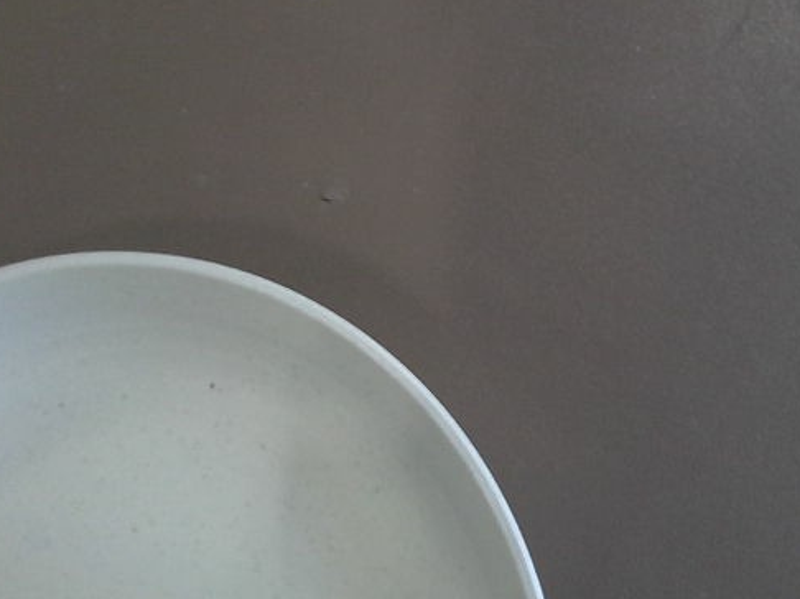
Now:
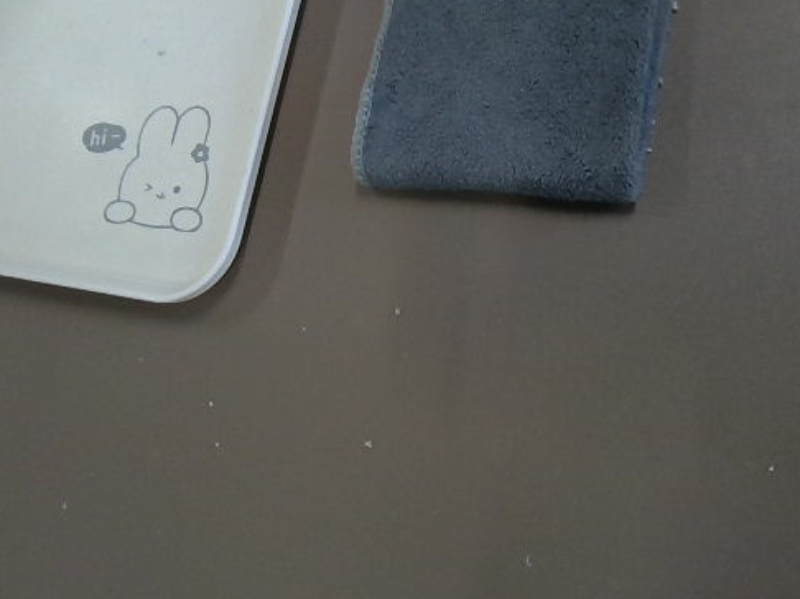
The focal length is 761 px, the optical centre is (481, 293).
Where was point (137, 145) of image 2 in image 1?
out of view
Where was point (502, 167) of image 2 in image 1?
out of view
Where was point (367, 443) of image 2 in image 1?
out of view
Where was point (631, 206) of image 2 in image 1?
out of view
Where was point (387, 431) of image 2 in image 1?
out of view
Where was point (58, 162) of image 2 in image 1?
out of view
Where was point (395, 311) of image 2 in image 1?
out of view
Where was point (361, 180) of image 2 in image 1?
out of view
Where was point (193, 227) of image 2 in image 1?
out of view
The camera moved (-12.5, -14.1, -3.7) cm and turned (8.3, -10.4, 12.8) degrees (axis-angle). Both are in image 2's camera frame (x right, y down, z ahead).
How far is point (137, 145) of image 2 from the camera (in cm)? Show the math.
In image 1: out of view, so can't triangulate
Estimated depth ≈ 38.4 cm
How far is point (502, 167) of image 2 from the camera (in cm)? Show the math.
In image 1: out of view, so can't triangulate
Estimated depth ≈ 30.4 cm
